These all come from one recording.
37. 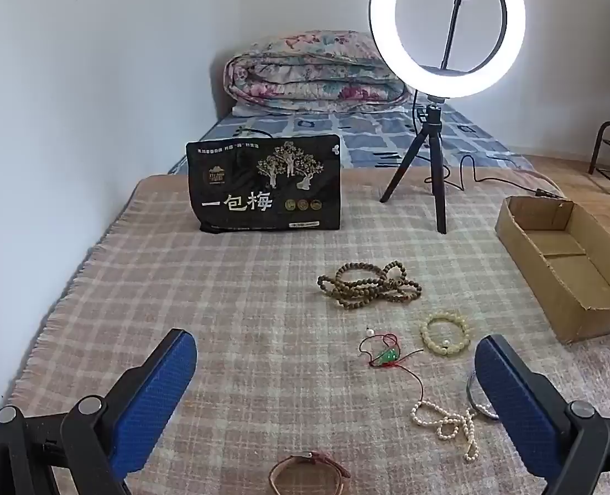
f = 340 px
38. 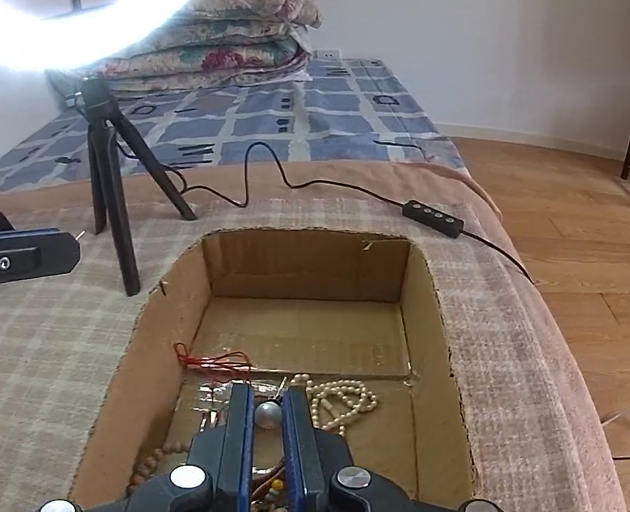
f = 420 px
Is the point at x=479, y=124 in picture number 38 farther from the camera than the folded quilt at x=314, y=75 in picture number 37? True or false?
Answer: True.
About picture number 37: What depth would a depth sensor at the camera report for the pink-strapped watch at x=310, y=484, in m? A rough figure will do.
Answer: Around 0.23 meters.
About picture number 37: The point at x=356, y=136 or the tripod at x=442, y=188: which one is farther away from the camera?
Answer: The point at x=356, y=136.
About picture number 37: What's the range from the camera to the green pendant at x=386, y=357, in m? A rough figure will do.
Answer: Around 0.33 meters.
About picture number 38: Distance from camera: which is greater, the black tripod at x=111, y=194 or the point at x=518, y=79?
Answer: The point at x=518, y=79.
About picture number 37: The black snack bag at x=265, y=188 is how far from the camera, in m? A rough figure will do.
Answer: Around 0.51 meters.
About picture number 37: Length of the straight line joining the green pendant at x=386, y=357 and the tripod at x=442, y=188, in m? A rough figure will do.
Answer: Around 0.31 meters.
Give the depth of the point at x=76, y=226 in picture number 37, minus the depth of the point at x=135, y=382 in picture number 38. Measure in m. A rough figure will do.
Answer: 0.26 meters.
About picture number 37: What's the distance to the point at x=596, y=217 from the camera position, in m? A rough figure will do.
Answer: Around 1.13 meters.
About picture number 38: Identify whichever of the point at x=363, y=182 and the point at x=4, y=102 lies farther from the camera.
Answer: The point at x=4, y=102.
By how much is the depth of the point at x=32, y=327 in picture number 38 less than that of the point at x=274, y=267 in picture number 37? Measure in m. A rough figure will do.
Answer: 0.15 meters.
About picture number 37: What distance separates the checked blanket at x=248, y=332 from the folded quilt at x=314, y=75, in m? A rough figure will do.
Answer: Around 1.08 meters.
